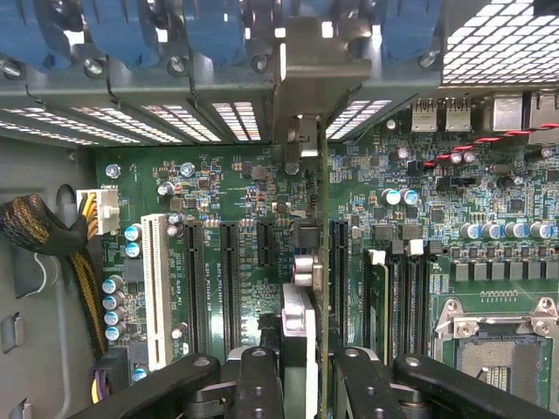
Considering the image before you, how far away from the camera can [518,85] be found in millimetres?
154

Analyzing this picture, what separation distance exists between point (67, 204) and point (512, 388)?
27.4 cm

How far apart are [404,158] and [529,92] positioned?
0.063 m

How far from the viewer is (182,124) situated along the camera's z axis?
13.0 cm

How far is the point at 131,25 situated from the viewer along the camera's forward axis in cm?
6.9

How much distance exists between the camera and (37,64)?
7.7 centimetres

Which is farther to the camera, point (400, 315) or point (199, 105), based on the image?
point (400, 315)

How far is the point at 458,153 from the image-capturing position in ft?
0.606

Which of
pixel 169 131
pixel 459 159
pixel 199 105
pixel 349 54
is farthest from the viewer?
pixel 459 159

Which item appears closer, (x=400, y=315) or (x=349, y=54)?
(x=349, y=54)

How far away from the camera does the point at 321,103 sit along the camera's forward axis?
0.328 ft

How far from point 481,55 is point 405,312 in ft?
0.452

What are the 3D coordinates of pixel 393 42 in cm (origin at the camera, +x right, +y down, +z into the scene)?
(2.5, -3.8, 7.5)

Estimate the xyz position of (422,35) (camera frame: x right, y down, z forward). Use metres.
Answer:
(0.031, -0.038, 0.073)

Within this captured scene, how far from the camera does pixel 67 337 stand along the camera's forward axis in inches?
6.93

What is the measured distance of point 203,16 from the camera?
0.225 feet

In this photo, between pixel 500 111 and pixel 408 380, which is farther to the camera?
pixel 500 111

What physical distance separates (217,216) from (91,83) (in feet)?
0.385

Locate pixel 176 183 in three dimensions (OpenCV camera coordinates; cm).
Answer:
(-5.7, -1.7, 19.4)

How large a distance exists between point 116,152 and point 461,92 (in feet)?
0.599

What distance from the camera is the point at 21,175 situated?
0.145 meters

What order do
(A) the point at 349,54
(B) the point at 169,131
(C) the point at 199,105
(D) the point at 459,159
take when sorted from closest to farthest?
(A) the point at 349,54 < (C) the point at 199,105 < (B) the point at 169,131 < (D) the point at 459,159

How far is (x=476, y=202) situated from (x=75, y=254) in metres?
0.219
